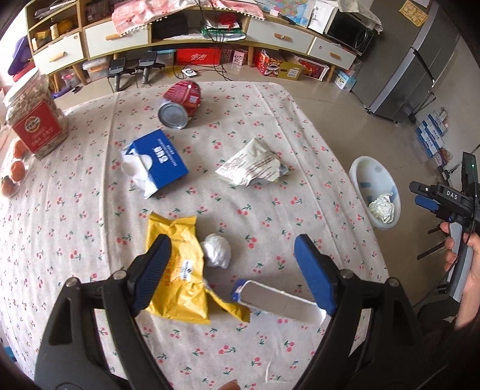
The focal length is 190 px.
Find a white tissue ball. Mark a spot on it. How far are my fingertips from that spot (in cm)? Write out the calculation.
Where the fingertips would meet: pixel (232, 236), depth ≈ 13.1 cm
White tissue ball: pixel (217, 250), depth ≈ 18.9 cm
Forward = object depth - fingertip depth = 18.9 - 13.1 = 5.8 cm
Right of the fingertips ≈ -1.6 cm
Down from the fingertips ≈ 3.2 cm
Total distance = √(forward² + right² + down²) = √(5.8² + (-1.6)² + 3.2²) = 6.8 cm
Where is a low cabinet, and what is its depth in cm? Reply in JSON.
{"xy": [270, 33], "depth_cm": 81.0}
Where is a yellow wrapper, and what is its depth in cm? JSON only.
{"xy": [177, 270], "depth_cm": 17.9}
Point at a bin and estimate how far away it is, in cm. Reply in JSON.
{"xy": [369, 174], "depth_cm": 40.7}
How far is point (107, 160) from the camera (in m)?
0.225
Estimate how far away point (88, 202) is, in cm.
19.3
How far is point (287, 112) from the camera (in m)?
0.356
